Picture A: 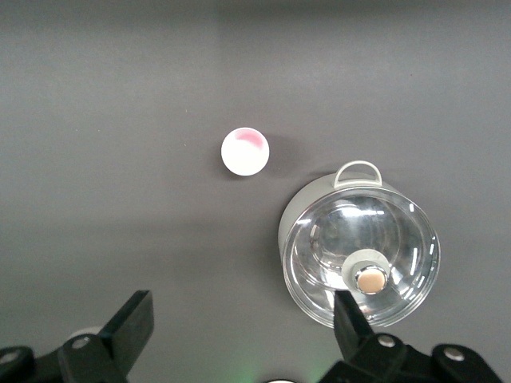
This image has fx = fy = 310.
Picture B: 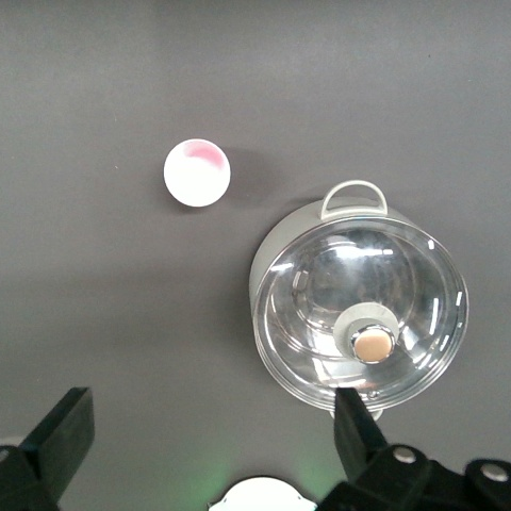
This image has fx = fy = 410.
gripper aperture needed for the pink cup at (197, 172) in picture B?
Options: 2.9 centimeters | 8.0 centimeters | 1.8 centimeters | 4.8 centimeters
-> 8.0 centimeters
